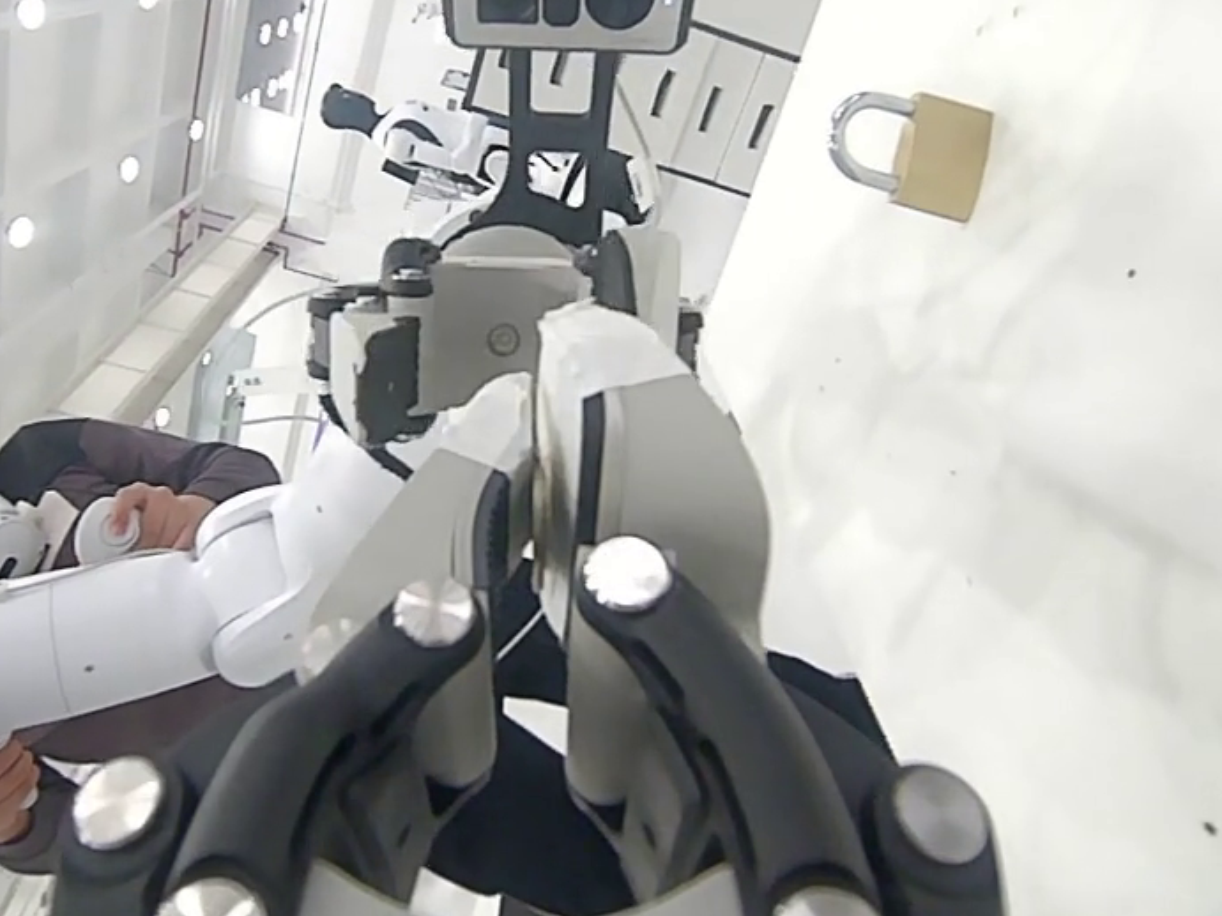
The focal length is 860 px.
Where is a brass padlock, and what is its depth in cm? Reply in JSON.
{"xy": [945, 138], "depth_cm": 32.8}
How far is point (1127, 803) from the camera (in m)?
0.207
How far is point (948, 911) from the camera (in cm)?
6.3
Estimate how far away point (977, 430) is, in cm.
29.5
